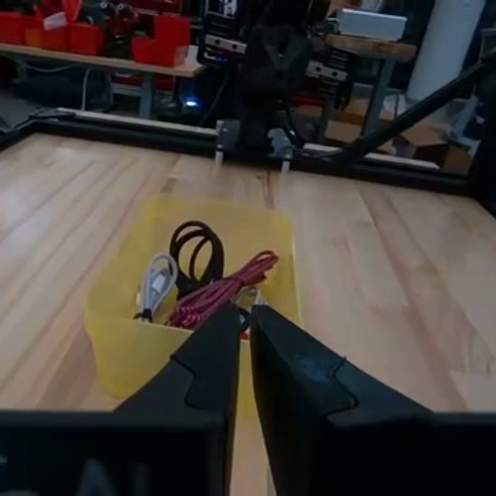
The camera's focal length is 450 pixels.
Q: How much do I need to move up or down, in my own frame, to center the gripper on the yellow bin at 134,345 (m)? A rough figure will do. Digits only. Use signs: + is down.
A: 0.08
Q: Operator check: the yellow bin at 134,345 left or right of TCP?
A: left
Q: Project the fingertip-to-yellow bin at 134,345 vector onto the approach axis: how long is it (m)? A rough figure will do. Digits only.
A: 0.12
